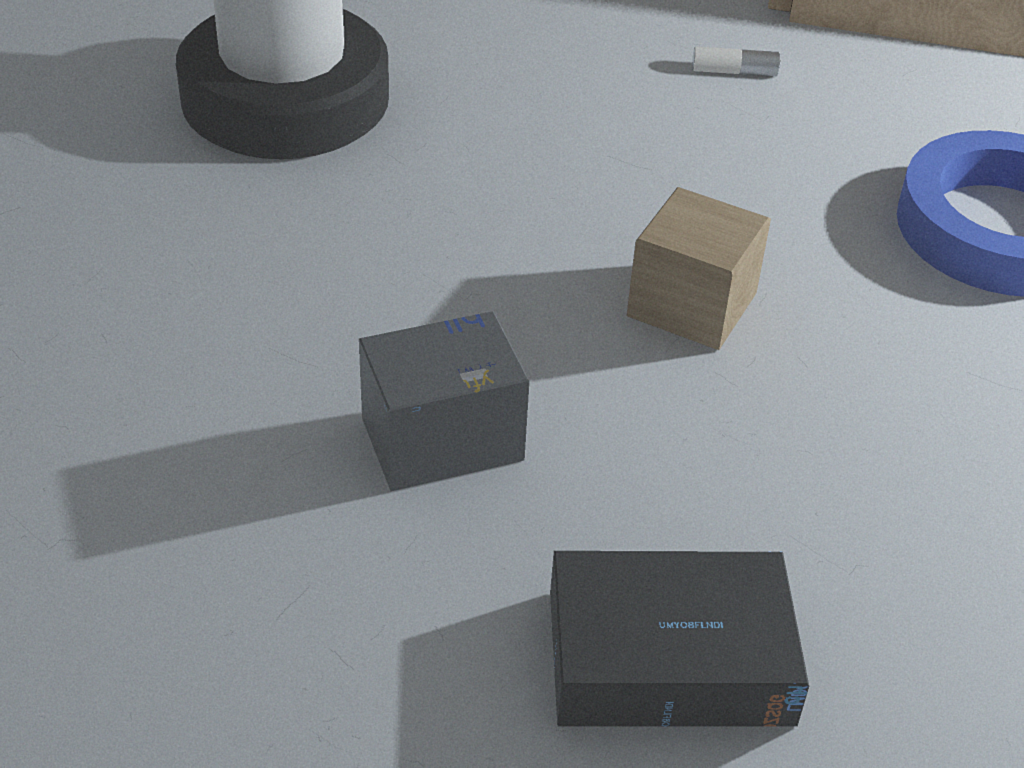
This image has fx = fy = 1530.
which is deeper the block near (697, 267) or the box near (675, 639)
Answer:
block
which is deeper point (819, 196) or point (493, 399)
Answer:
point (819, 196)
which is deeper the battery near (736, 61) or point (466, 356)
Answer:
battery near (736, 61)
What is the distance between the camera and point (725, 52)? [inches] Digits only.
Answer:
35.3
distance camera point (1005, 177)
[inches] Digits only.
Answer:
32.7
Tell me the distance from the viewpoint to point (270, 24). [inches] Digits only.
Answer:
31.3
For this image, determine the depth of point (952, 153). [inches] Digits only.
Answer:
32.1
